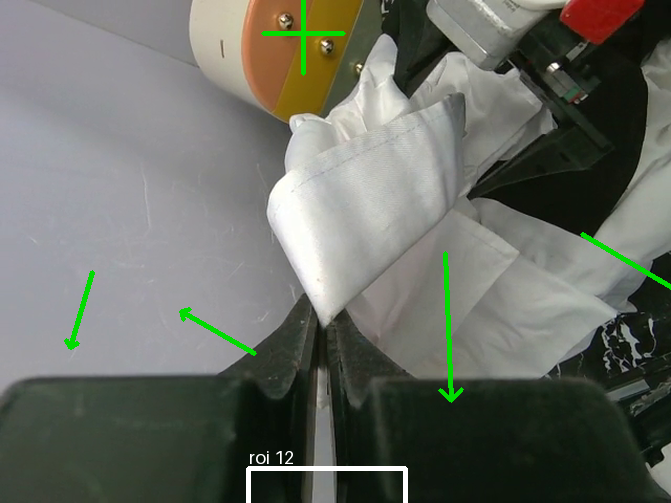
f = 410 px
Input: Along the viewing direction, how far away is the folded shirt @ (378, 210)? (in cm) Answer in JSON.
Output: {"value_cm": 13.9}
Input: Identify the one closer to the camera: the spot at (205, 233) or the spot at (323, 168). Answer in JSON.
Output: {"value": "spot at (323, 168)"}
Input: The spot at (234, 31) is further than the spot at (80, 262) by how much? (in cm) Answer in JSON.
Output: {"value_cm": 11.3}
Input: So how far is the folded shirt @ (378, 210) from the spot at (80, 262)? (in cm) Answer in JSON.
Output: {"value_cm": 36.3}
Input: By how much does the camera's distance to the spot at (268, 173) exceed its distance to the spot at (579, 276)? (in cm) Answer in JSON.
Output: {"value_cm": 38.2}
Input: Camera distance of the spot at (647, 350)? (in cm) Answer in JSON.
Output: {"value_cm": 42.2}
